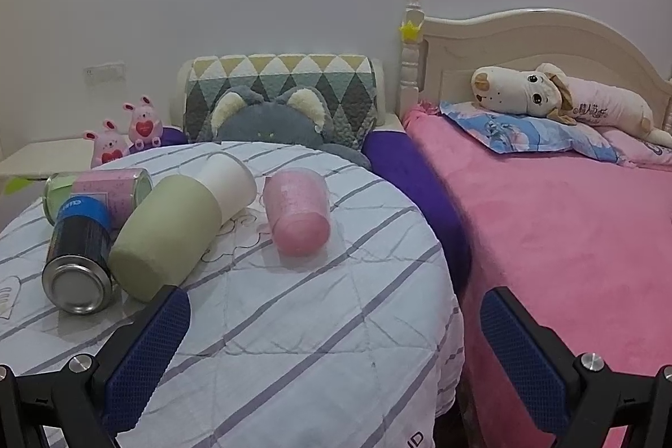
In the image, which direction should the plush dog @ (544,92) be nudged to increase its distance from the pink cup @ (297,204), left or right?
Right

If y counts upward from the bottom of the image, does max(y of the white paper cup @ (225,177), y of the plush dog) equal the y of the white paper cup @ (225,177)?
No

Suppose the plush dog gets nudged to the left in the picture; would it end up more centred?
Yes

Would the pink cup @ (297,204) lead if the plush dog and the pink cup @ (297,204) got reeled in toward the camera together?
Yes

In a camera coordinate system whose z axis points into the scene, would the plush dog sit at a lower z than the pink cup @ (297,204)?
No

